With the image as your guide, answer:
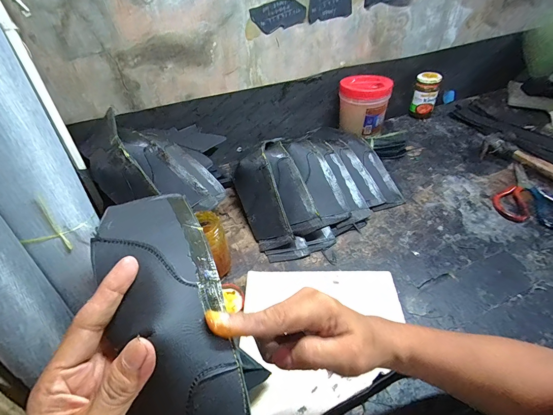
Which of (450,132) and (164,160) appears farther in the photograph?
(450,132)

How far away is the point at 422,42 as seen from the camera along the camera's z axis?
760mm

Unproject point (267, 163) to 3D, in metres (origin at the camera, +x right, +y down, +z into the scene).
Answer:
(-0.016, -0.083, 0.551)

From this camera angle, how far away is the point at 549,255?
482 mm

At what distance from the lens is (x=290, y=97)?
740mm

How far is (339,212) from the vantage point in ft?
1.793

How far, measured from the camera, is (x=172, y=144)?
22.50 inches

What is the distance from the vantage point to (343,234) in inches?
21.34

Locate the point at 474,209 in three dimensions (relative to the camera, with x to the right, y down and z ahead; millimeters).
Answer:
(385, 4, 571)

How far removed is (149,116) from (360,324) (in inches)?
25.00

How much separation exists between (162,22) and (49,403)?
62.5cm

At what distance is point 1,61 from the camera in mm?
376

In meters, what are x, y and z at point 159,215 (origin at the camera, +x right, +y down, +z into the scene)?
(-0.106, 0.007, 0.269)

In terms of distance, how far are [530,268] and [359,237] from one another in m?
0.263

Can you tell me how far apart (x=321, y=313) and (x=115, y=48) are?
62.9 cm

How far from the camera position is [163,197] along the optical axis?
12.15 inches

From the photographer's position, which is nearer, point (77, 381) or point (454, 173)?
point (77, 381)

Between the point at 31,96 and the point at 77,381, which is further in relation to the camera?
the point at 31,96

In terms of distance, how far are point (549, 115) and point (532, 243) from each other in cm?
50.8

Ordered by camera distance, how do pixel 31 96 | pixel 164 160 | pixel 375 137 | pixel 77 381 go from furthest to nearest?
1. pixel 375 137
2. pixel 164 160
3. pixel 31 96
4. pixel 77 381

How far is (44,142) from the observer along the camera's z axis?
16.91 inches

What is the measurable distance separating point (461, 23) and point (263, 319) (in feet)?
3.066

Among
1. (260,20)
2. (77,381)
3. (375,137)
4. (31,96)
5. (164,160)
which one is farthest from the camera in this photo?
(375,137)
